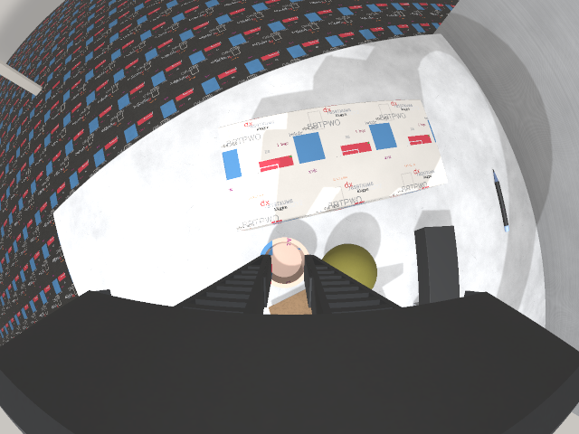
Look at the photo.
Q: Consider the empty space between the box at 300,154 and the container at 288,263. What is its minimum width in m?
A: around 0.014 metres
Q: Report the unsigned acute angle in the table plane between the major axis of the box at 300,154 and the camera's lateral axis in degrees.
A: around 13°
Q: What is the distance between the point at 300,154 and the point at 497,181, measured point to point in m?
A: around 0.310 metres
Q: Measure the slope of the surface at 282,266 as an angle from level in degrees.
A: around 0°
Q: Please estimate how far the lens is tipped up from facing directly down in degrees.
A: around 3°
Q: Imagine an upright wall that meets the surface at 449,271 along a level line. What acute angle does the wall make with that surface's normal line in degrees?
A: around 11°
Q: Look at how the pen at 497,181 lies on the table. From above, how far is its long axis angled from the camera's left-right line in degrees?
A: around 73°
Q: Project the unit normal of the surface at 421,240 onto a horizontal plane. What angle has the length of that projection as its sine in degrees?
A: around 90°
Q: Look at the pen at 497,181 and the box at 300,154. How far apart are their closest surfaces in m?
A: around 0.168 metres
